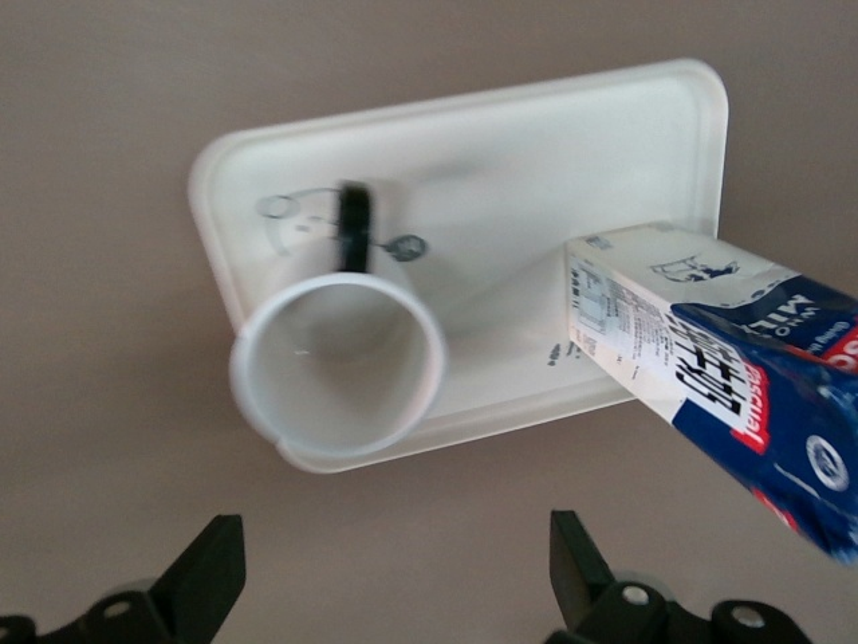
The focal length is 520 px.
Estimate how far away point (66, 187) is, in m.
0.260
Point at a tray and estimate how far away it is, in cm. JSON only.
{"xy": [536, 148], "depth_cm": 29.7}
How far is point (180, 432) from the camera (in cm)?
32.7
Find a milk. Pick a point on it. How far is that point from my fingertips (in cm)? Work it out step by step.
Where the fingertips would meet: at (400, 524), depth ≈ 16.4 cm
Milk: at (724, 364), depth ≈ 22.1 cm
Ahead = object depth − fingertip depth = 22.1 − 16.4 = 5.7 cm
Right of the fingertips ≈ 13.5 cm
Down from the fingertips ≈ -4.7 cm
Straight-line distance = √(ahead² + right² + down²) = √(5.7² + 13.5² + (-4.7)²) = 15.4 cm
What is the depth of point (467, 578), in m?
0.429
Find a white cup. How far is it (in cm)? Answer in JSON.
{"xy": [337, 369], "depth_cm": 32.2}
